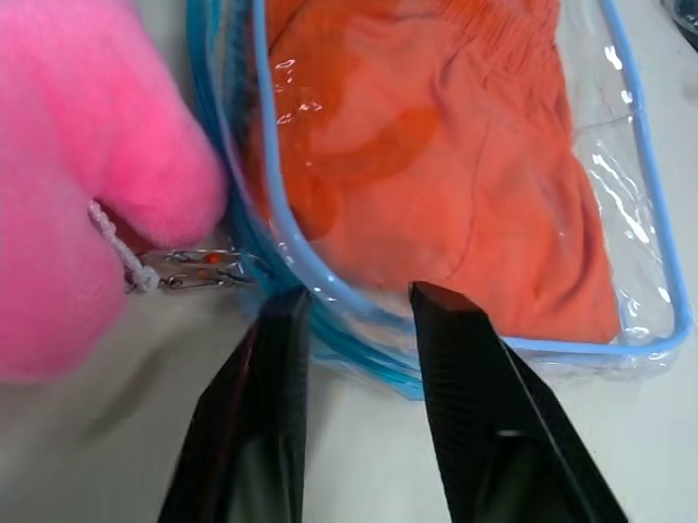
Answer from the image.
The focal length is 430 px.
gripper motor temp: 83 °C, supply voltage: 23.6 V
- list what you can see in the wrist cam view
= A pink plush item with a cord, metal clips, a clear pouch with blue trim holding orange fabric, and black gripper fingers on a pale surface.
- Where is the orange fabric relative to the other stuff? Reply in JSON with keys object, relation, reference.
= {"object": "orange fabric", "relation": "in", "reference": "clear pouch with blue trim"}
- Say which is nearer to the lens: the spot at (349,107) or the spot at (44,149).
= spot at (44,149)
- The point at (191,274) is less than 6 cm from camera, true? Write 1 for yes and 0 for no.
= 0
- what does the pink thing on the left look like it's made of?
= It looks like soft, fuzzy plush fabric.
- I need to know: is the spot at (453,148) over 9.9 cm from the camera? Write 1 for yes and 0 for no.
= 1
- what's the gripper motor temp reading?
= The gripper motor temp is 83 °C.
